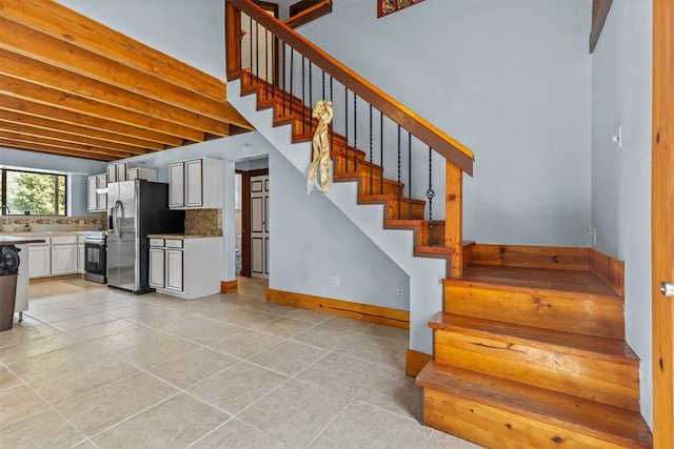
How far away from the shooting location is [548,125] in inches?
108

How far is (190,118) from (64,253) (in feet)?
13.4

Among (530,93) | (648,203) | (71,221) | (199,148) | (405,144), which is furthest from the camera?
(71,221)

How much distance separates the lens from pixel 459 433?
5.41ft

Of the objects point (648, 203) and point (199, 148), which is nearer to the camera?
point (648, 203)

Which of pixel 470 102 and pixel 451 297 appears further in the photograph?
pixel 470 102

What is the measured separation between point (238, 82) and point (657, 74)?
3353 millimetres

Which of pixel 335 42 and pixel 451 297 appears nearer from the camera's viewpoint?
pixel 451 297

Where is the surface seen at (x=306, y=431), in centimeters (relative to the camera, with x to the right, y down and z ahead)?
(-16, 110, 171)

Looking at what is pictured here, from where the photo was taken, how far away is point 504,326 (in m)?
1.87

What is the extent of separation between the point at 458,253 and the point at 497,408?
90 centimetres

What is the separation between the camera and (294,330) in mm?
3227

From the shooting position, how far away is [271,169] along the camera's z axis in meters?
4.33

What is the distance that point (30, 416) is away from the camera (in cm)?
181

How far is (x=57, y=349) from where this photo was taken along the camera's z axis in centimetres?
273

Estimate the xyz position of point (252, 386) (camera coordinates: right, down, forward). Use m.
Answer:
(-0.57, 1.09, 2.15)

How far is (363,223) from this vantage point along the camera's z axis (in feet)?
8.21

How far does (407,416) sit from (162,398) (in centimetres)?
150

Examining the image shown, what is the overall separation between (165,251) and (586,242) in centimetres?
496

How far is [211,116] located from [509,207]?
138 inches

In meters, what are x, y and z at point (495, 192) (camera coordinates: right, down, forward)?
(1.47, -0.29, 2.97)

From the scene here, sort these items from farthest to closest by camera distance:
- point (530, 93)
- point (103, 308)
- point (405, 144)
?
1. point (103, 308)
2. point (405, 144)
3. point (530, 93)

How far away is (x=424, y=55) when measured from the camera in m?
3.33
